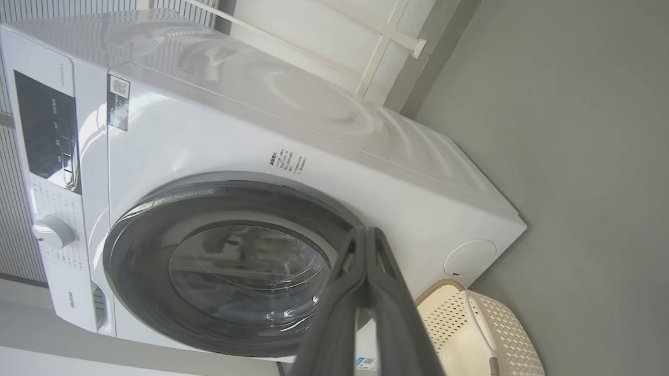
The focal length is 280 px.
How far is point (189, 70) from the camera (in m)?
0.43
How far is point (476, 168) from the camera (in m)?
0.73
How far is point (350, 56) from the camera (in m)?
1.21
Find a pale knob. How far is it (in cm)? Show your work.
Location: (53, 233)
Edge pixels: (44, 217), (63, 247)
Size in pixels = √((63 - 44)² + (247 - 217)²) = 36 px
Physical size ≈ 5.5 cm
Distance from the camera = focal length × physical size / size in pixels = 280 × 5.5 / 36 = 42.8 cm
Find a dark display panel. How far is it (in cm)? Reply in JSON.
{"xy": [46, 132], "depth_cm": 36.4}
